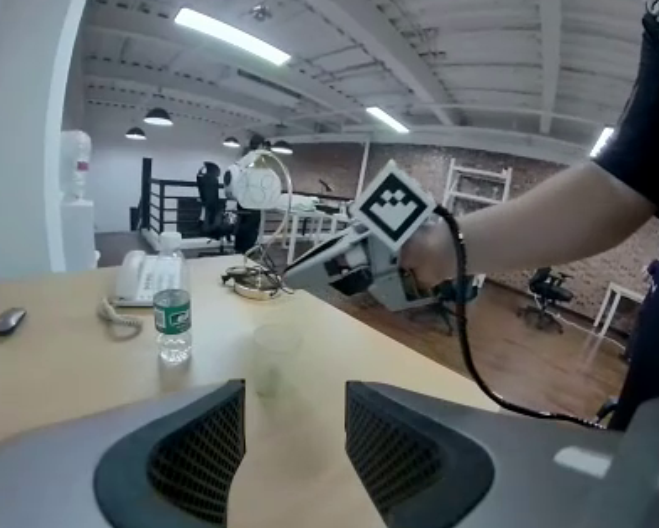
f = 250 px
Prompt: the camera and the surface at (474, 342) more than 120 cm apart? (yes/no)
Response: Yes.

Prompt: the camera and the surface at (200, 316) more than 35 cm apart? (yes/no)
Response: Yes.

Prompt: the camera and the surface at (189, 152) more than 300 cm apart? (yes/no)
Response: Yes.

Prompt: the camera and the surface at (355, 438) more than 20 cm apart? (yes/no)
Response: No.

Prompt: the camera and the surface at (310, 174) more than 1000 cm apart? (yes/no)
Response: No.

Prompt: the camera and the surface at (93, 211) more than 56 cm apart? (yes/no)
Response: Yes.

